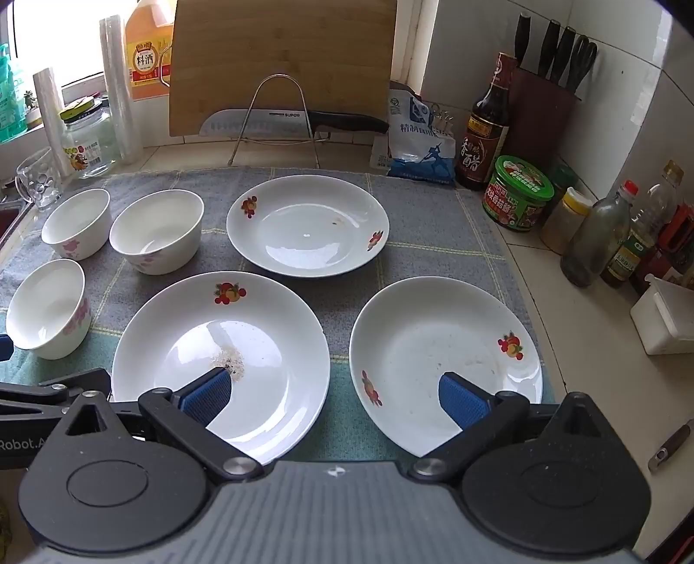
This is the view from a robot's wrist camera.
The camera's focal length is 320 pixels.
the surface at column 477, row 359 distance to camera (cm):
28.2
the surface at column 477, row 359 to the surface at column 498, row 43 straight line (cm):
52.6
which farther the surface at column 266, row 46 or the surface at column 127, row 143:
surface at column 127, row 143
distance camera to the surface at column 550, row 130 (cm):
39.0
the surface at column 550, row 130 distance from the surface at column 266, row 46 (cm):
47.1
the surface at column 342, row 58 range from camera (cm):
39.4
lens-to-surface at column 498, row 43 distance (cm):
37.2
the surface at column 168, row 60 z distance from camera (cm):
39.2
